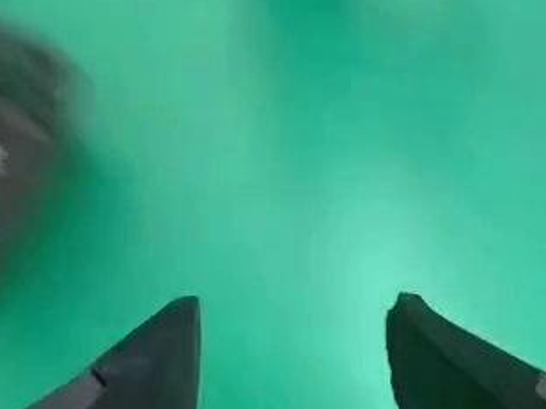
[request] How far away from the viewer does point (499, 255) sit in metres?
[reply] 0.244 m.
[request] What depth does the camera see point (202, 376) at in metres?
[reply] 0.225 m.
[request] How far away does point (226, 222) sit from the point where this was shot in metres?
[reply] 0.243 m.
[request] What's the distance from my viewpoint to point (84, 181) in metres?
[reply] 0.246 m.
[request] What's the depth of point (460, 140) in this frame in metres?
[reply] 0.258 m.
[request] Find the depth of point (468, 117). [metres]
[reply] 0.261 m.
[request] Say the depth of point (332, 291). [metres]
[reply] 0.237 m.
